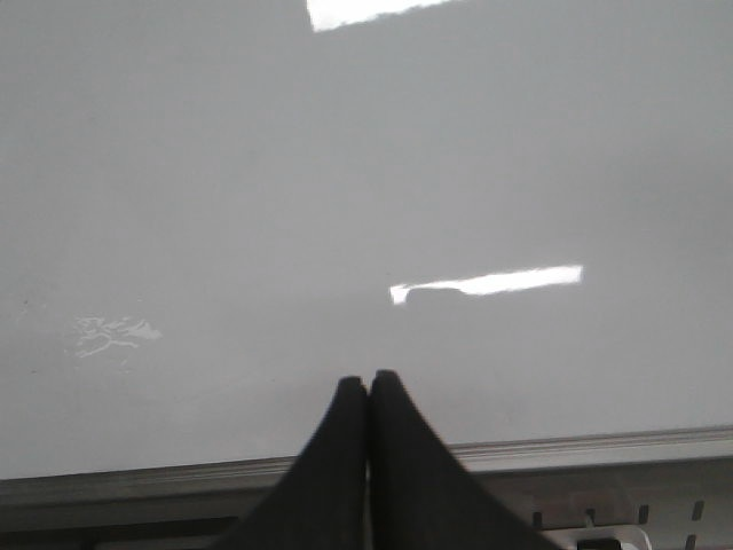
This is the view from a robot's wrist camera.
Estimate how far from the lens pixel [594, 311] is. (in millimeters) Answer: 344 mm.
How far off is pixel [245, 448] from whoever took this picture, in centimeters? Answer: 37.0 cm.
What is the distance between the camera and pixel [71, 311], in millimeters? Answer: 389 mm.
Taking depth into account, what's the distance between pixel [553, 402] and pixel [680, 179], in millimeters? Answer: 155 mm.
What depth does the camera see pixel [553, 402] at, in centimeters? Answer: 34.7 cm.
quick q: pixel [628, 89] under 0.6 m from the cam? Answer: Yes.
